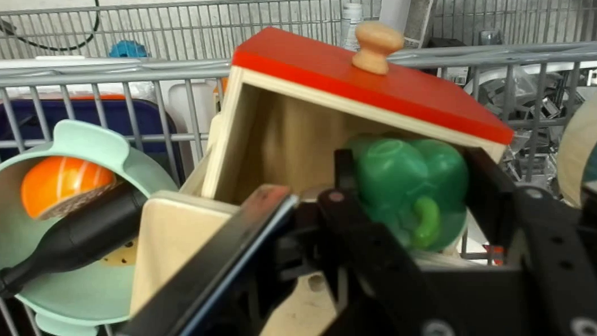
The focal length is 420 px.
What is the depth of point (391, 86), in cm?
17.5
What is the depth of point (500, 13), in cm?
81.6
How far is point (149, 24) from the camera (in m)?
0.897
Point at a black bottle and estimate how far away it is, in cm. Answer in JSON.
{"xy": [84, 237], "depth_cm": 23.6}
